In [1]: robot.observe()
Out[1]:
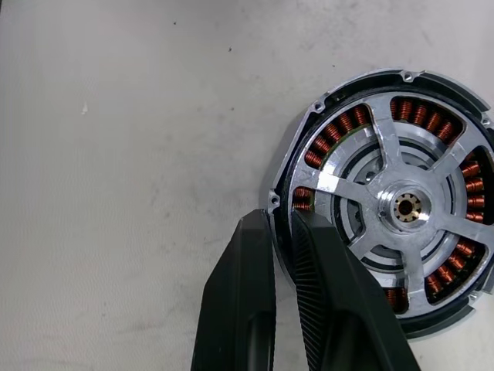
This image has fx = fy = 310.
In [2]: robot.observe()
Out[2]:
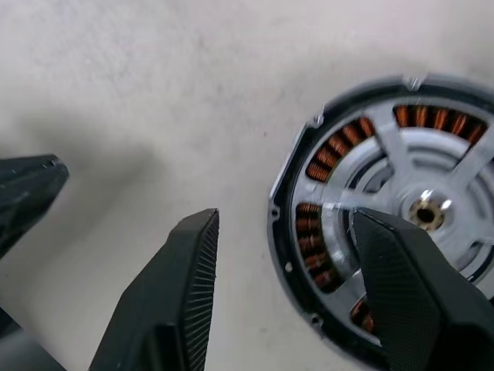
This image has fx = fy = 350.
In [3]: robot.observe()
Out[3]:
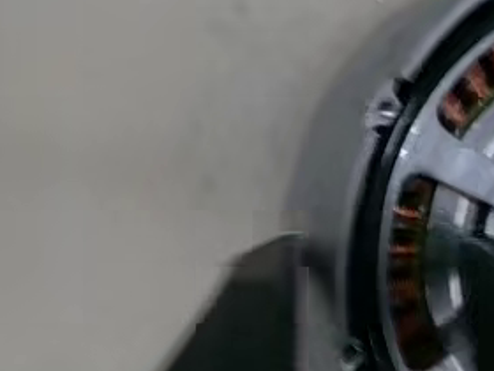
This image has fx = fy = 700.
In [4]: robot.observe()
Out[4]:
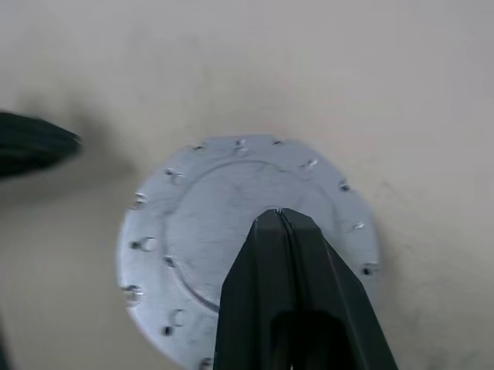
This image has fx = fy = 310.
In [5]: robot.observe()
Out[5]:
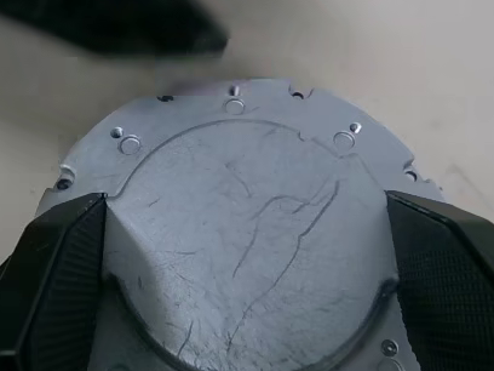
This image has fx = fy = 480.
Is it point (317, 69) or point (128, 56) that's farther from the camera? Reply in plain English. Point (317, 69) is farther.
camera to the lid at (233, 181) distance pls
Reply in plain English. About 10.1 centimetres.
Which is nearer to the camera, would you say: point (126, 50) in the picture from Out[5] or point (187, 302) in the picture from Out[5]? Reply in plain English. It's point (187, 302) in the picture from Out[5].
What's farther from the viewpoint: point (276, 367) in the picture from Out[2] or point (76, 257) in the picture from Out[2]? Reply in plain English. The farther one is point (76, 257) in the picture from Out[2].
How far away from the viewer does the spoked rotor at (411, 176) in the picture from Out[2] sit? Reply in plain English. Close to 11.1 centimetres.
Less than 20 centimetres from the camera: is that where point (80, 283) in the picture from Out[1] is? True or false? true
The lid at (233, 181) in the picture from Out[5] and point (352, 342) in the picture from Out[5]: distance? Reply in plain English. I'd say 3.8 centimetres.
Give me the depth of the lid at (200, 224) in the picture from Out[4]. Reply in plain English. The lid at (200, 224) in the picture from Out[4] sits about 10.1 centimetres away.
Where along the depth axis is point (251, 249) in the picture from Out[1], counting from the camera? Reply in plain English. Roughly 7.2 centimetres from the viewpoint.
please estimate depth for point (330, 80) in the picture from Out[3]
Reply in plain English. It's 12.2 centimetres away.
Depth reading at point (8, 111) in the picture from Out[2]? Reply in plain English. Roughly 16.3 centimetres.
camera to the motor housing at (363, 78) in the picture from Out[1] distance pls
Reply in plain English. Its depth is about 10.8 centimetres.
